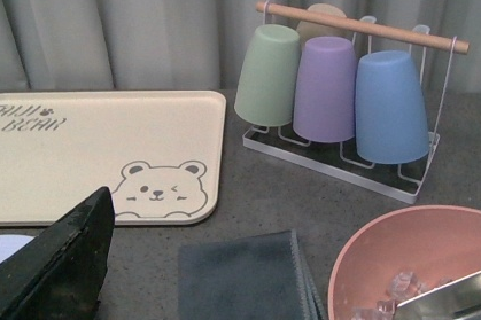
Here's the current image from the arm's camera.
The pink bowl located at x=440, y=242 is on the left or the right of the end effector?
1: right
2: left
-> 1
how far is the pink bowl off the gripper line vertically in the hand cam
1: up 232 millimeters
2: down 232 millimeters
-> 2
